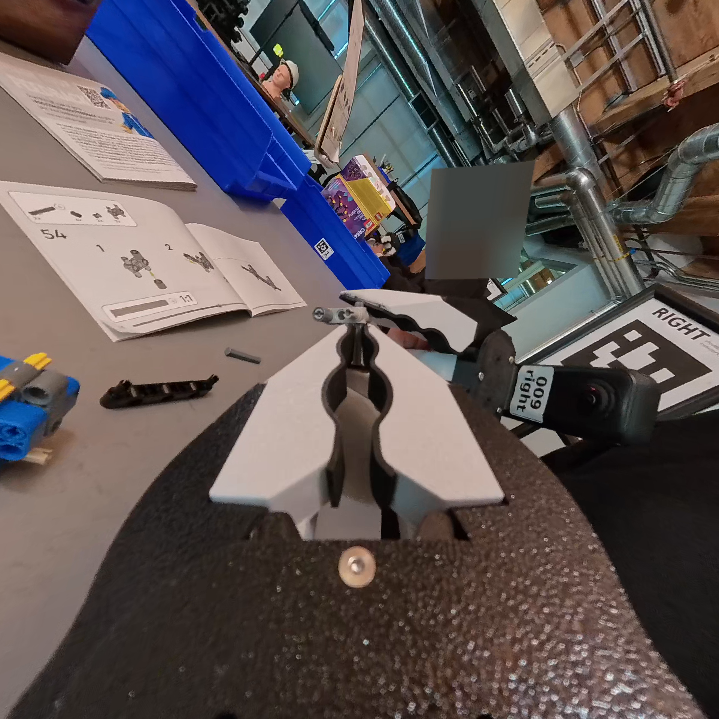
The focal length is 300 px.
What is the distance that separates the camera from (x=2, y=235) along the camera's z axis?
0.146 metres

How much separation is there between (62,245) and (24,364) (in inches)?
4.54

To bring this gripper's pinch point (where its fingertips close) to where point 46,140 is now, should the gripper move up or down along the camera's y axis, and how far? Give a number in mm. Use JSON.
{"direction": "up", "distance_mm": 135}

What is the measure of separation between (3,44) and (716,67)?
137.02 inches

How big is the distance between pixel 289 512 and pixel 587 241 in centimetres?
428.7

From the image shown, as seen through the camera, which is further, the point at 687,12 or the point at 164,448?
the point at 687,12

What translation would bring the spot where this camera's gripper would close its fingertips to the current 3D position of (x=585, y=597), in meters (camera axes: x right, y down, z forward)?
(0.037, 0.054, -0.103)

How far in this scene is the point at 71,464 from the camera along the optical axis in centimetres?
11.7

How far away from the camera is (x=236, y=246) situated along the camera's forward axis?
33.6cm

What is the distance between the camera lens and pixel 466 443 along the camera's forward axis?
0.077m

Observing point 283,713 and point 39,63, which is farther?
point 39,63

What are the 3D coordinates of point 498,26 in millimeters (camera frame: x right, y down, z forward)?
(1222, -2926, 2650)

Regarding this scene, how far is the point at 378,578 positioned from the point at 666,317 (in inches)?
29.77

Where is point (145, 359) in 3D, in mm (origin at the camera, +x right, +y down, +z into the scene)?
(-120, 0, 169)

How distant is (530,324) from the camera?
381.8 cm

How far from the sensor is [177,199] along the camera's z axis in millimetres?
300

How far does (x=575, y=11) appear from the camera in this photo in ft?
9.248

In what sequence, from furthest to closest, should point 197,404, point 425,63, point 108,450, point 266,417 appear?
point 425,63, point 197,404, point 108,450, point 266,417

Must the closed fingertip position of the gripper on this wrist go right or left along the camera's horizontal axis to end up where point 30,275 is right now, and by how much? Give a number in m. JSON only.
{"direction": "left", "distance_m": 0.159}

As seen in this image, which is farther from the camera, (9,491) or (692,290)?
(692,290)

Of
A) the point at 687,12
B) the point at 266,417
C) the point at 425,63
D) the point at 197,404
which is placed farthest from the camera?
the point at 425,63

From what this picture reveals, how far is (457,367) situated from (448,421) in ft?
0.467

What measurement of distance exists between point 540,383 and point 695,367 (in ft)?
1.619

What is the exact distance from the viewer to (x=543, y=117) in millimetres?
2903

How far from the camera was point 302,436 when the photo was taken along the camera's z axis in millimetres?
79

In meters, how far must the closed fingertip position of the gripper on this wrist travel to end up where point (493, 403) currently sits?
0.131

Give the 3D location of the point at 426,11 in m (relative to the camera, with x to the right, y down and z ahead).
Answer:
(0.932, -4.860, 4.207)
